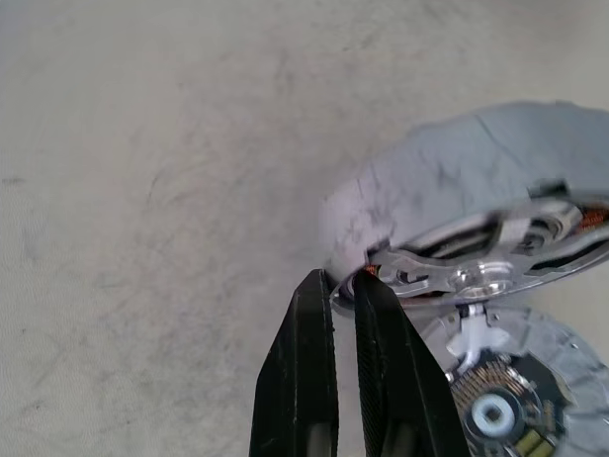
Looking at this photo, what's the depth of the spoked rotor at (459,276)? Answer: 0.115 m
Depth estimate for the lid at (501,410), please. Answer: 0.132 m
Checking: how far is the surface at (11,187) from my camera right now? Answer: 0.151 m
ok so the surface at (285,353) and the surface at (169,334), which one is further away from the camera in this shot Answer: the surface at (169,334)
In this picture, how far from the camera is the surface at (532,310)? Answer: 0.136 m
I want to know how far the lid at (501,410) is from the spoked rotor at (459,276). Answer: 0.055 m
What distance separates the surface at (53,162) from the camera? Answer: 0.156 m
